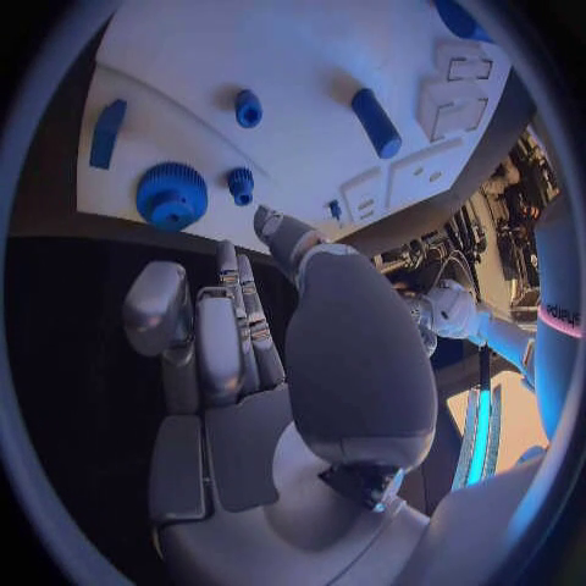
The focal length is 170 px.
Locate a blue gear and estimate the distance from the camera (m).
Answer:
(170, 197), 0.096 m

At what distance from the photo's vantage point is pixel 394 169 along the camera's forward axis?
0.494 feet

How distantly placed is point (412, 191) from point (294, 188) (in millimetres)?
199

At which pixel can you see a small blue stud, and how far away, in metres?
(241, 183), 0.118 metres

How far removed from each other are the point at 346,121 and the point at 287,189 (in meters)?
0.083

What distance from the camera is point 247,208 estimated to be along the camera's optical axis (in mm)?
168

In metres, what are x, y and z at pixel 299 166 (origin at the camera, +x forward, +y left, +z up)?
(0.131, -0.010, 0.091)

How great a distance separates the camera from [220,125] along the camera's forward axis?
7.2 centimetres

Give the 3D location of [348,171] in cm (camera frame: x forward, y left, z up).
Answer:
(15.1, -6.4, 10.3)

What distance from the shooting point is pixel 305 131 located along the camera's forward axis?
0.309 feet

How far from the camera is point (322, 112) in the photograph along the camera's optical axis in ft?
0.266

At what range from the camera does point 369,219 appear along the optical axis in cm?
26.9

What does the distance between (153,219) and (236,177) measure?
7.2 cm

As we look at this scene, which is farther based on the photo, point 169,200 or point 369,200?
point 369,200

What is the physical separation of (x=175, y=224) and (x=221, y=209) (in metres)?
0.052

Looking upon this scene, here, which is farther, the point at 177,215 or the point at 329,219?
the point at 329,219

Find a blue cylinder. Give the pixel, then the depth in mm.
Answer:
[375, 122], 67 mm

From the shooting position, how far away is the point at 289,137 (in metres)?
0.098

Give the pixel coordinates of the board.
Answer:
(244, 50)

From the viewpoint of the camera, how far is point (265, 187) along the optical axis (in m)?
0.147

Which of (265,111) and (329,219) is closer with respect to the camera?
(265,111)
